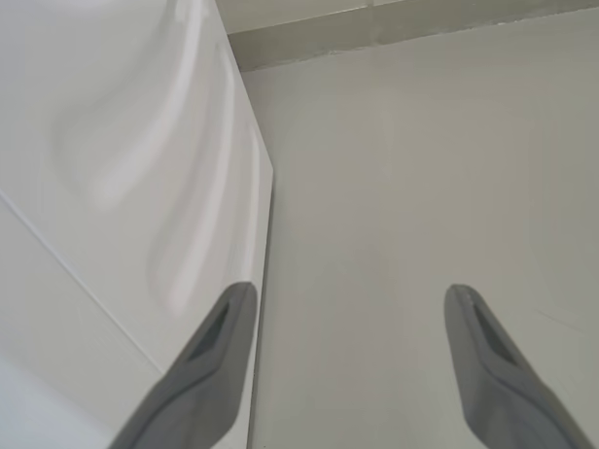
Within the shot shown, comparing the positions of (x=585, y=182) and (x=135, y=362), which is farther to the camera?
(x=585, y=182)

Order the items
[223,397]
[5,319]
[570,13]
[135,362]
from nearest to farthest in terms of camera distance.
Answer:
[223,397] < [5,319] < [135,362] < [570,13]

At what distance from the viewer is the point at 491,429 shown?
0.08m

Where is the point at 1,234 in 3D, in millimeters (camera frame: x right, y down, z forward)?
(-87, 3, 144)

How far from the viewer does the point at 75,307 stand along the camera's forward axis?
17.2 cm

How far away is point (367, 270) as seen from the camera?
15.86 inches

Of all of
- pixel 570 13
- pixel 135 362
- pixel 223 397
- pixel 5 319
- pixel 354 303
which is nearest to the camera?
pixel 223 397

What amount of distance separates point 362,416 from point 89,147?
0.813 feet

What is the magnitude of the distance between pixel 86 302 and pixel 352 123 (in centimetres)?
39.8

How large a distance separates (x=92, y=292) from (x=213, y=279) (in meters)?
0.12

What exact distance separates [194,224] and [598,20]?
21.68 inches

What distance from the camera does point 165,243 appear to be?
243 millimetres

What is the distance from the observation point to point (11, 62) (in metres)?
0.16

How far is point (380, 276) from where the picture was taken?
39.6 centimetres

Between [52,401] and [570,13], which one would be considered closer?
[52,401]

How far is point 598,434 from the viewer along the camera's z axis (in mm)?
286

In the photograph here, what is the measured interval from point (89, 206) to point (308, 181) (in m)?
0.31

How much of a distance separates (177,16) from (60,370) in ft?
0.72

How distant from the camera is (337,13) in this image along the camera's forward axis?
0.59 metres

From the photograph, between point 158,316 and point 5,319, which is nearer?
point 5,319

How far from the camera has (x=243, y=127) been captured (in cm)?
40.2

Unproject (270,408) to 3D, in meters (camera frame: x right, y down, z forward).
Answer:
(-0.020, 0.133, 0.348)

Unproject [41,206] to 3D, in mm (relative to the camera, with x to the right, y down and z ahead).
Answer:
(-84, -6, 162)
